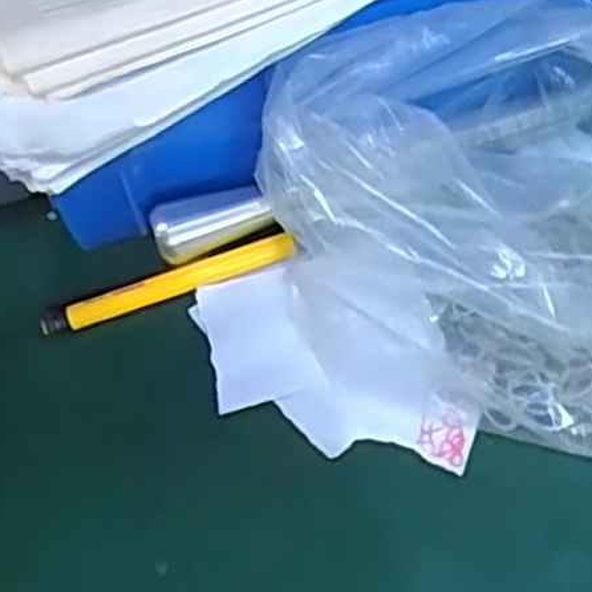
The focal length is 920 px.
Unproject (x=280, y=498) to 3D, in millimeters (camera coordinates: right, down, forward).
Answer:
(-4, 60, 293)

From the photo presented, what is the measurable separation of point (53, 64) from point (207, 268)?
102 millimetres

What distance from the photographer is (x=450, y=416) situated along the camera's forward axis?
0.297 m

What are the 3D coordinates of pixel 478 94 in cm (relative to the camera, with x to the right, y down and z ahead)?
(6.3, -7.0, 31.1)

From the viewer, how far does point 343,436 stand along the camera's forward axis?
0.300 meters

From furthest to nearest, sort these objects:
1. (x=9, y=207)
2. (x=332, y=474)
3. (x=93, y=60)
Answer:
1. (x=9, y=207)
2. (x=332, y=474)
3. (x=93, y=60)

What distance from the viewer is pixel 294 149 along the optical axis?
0.274m

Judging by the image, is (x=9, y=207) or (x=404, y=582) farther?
(x=9, y=207)

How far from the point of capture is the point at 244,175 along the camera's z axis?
34.2cm

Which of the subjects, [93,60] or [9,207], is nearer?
[93,60]

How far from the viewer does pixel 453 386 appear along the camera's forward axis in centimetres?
30.0

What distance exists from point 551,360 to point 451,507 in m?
0.057

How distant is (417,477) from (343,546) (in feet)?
0.099

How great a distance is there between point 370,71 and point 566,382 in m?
0.118

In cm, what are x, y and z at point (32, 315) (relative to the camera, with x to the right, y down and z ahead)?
(-9.1, 0.6, 33.4)

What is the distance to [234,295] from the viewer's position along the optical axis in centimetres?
33.3

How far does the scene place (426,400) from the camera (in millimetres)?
301

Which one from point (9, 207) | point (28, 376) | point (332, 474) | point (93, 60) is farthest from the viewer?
point (9, 207)

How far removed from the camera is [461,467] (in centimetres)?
29.0

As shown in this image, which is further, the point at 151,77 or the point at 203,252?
the point at 203,252

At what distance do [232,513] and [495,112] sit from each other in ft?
0.532

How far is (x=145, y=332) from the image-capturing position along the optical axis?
1.085 ft

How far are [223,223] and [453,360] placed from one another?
0.313ft
